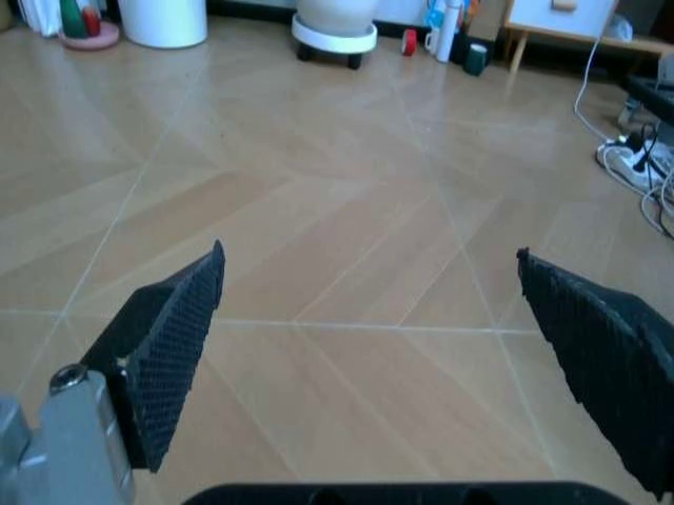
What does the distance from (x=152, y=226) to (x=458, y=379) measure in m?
0.685

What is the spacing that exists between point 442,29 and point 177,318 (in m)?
1.934

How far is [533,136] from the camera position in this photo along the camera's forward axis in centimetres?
131.7

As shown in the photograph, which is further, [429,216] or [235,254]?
[429,216]

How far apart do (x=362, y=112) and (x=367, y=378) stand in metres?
0.871

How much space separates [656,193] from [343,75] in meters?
1.176

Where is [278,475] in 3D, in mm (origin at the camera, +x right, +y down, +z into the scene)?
(-81, 236, 480)

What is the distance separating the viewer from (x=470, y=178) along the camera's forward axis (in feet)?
3.455

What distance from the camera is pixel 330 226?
32.62 inches

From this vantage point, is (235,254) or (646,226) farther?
(646,226)

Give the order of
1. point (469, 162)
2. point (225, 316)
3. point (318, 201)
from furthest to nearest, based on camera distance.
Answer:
1. point (469, 162)
2. point (318, 201)
3. point (225, 316)

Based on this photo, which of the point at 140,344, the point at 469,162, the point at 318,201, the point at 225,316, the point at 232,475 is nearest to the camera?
the point at 140,344

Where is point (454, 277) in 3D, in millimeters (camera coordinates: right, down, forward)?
(274, 38, 775)

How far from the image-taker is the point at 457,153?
1.149 m

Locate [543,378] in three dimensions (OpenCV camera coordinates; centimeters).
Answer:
(39.9, 17.7, 64.0)

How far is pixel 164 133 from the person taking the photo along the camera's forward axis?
39.60 inches

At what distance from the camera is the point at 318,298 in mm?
688

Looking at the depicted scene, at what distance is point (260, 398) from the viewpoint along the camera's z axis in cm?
54.7

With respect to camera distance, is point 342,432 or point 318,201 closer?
point 342,432

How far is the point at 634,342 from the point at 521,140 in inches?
55.21

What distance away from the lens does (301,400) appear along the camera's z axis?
0.552 meters

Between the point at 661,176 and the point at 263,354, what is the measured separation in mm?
1446

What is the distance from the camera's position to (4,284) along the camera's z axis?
0.614 meters
